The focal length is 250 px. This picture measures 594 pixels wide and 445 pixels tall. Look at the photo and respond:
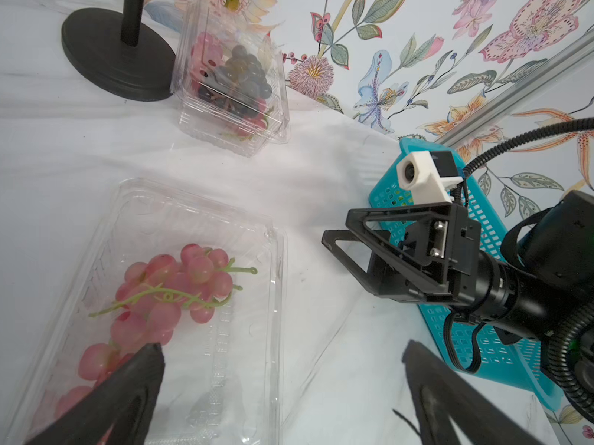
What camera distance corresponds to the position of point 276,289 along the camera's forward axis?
265 millimetres

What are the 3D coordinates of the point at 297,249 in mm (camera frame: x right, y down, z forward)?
(0, 30, 306)

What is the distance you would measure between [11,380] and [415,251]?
27.3cm

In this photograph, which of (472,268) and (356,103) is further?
(356,103)

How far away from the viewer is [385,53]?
0.460 meters

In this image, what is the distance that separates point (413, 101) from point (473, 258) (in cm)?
49.6

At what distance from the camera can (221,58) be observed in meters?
0.255

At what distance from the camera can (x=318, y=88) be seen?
0.491 meters

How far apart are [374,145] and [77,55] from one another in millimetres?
513

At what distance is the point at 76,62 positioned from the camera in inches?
8.90

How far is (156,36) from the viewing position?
0.945 ft

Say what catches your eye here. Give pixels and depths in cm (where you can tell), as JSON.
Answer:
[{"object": "red grapes", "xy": [166, 297]}, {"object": "open box", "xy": [276, 269], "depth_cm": 27.5}]

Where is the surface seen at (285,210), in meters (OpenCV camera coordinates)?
(-0.015, -0.015, 0.321)

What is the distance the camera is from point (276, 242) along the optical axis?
0.291 metres

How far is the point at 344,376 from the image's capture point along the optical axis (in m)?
0.271

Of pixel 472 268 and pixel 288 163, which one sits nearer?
pixel 472 268

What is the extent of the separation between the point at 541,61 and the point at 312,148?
1.863ft

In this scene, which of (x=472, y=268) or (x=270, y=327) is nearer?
(x=472, y=268)
